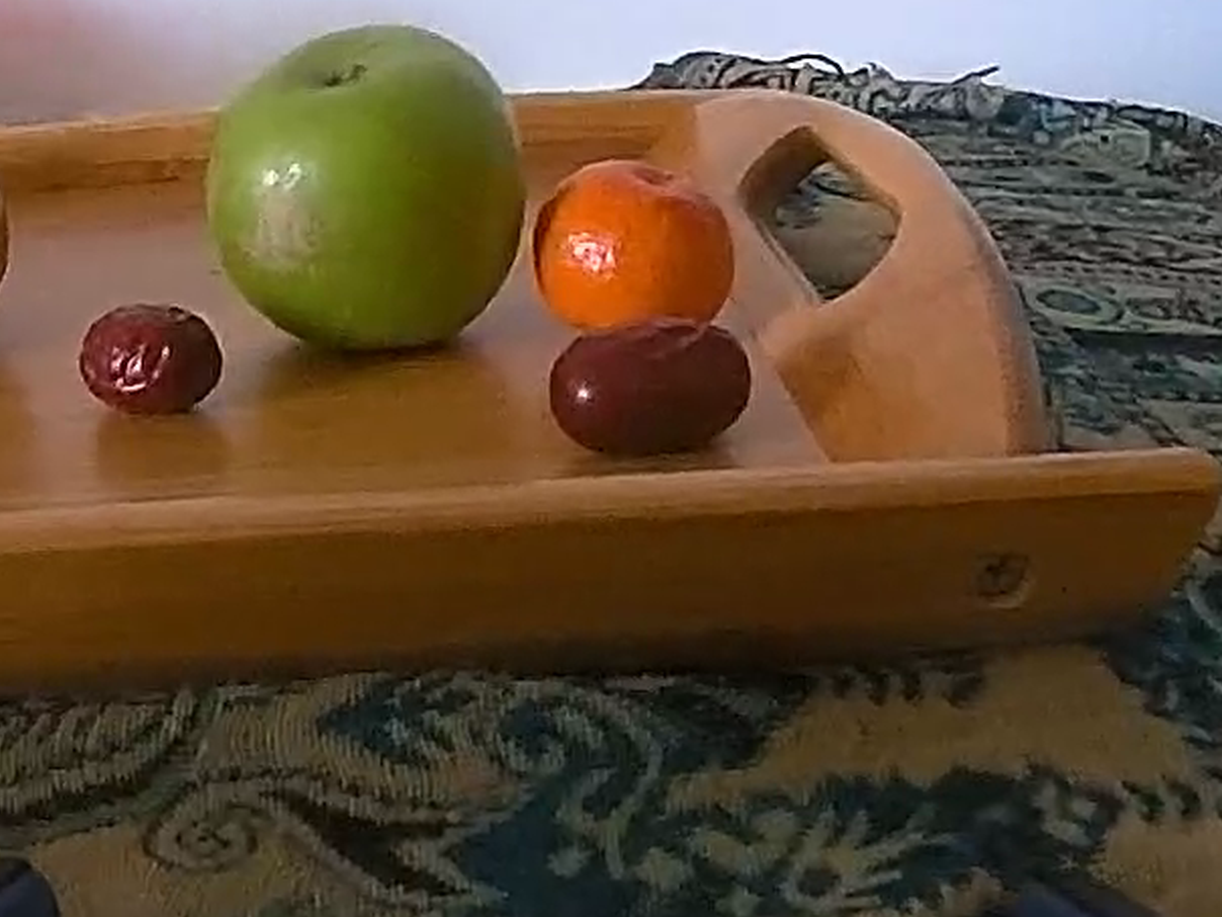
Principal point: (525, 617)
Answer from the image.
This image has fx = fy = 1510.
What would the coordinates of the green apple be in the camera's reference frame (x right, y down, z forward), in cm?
-2.8, -5.5, 25.1

